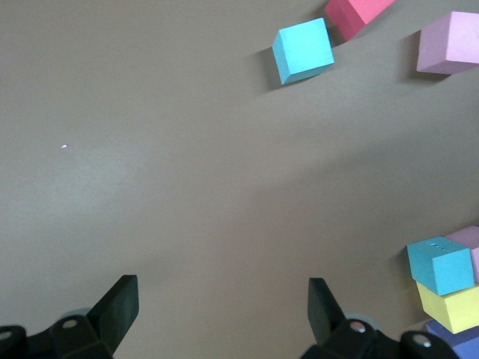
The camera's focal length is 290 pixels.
If you rotated this photo by 180 degrees, would the yellow block @ (x=454, y=310) be the lower of the two, compared with the light blue block @ (x=301, y=45)?
no
Which side of the pink block @ (x=349, y=15) is the midpoint between the yellow block @ (x=454, y=310) and the pink block @ (x=349, y=15), right or left?
right
To close the gap between the light blue block @ (x=301, y=45) and the yellow block @ (x=454, y=310) by moving only the yellow block @ (x=454, y=310), which way should the arm slide it in the image, left or right?
left
If this photo were printed on thin paper and viewed from the back against a light, which side would the pink block @ (x=349, y=15) be on, left or right?
left
